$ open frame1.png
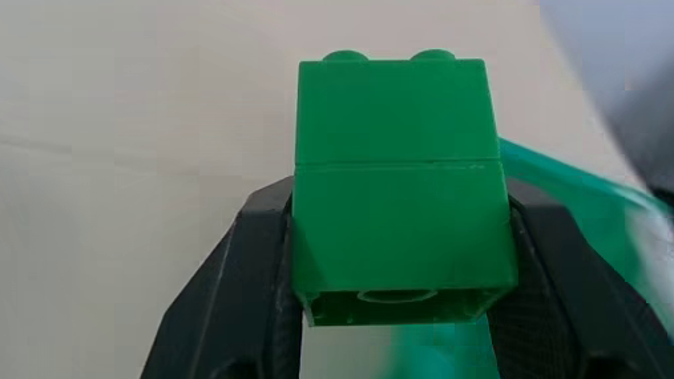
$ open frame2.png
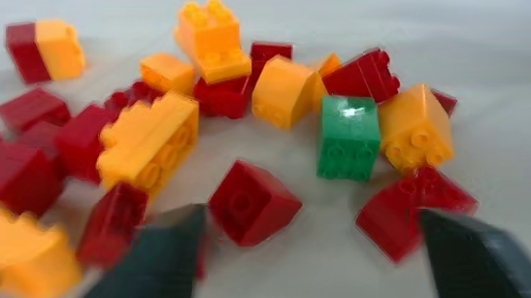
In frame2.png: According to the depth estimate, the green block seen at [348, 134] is 19.3 cm from the camera.
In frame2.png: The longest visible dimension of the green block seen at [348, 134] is 4.6 cm.
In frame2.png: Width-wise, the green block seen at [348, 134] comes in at 3.0 cm.
